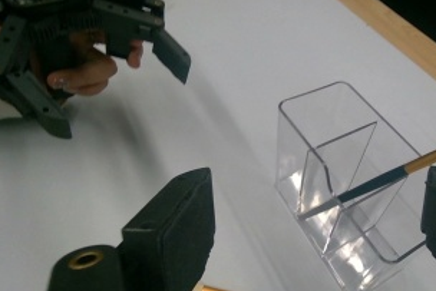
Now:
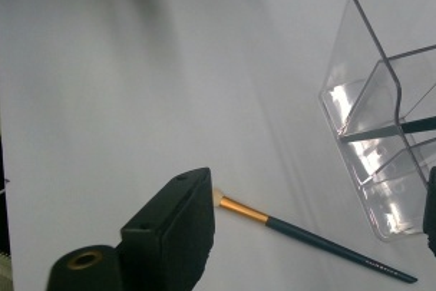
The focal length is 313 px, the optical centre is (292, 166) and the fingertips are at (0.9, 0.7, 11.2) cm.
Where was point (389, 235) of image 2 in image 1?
out of view
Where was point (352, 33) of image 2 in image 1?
[287, 135]
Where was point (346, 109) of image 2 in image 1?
[297, 192]
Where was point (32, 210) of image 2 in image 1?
out of view
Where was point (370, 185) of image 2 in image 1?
[331, 252]
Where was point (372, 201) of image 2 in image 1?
[335, 265]
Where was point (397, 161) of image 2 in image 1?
[342, 225]
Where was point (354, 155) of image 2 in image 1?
[313, 229]
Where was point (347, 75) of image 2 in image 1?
[295, 165]
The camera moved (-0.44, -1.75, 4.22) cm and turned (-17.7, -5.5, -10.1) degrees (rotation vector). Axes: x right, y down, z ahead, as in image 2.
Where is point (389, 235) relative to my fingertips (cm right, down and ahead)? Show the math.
In image 1: out of view, so can't triangulate
Estimated depth ~ 21.1 cm
Right of the camera = (x - centre x) * depth / focal length = (389 - 292) * 21.1 / 313 = 6.5 cm
Down from the camera = (y - centre y) * depth / focal length = (235 - 166) * 21.1 / 313 = 4.7 cm
Offset = (right, down, depth) - fingertips = (6.5, 4.7, 21.1) - (0.9, 0.7, 11.2) = (5.6, 4.0, 9.9) cm
Would closing now pinch that exact spot? no
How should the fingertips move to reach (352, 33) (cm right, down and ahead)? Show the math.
In image 1: (287, 135)
Lens distortion: small
Corrected for the turn = (287, 135) rotated by (17.7, 5.5, 10.1) degrees = (333, 33)
Shift in x = 333 - 352 = -19 px
Pixels from centre = 333 - 292 = 41 px
Depth = (focal length * move right - pixels from centre * move ahead) / shift = (313 * (-0.44) - 41 * 4.22) / (-19) = (-137.72 - 173.02) / (-19) = -310.74 / (-19) = 16.4 cm
Right of the camera = (x - centre x) * depth / focal length = (352 - 292) * 16.4 / 313 = 3.1 cm
Down from the camera = (y - centre y) * depth / focal length = (33 - 166) * 16.4 / 313 = -7.0 cm
Offset = (right, down, depth) - fingertips = (3.1, -7.0, 16.4) - (0.9, 0.7, 11.2) = (2.2, -7.7, 5.2) cm
Would closing now pinch that exact spot? no
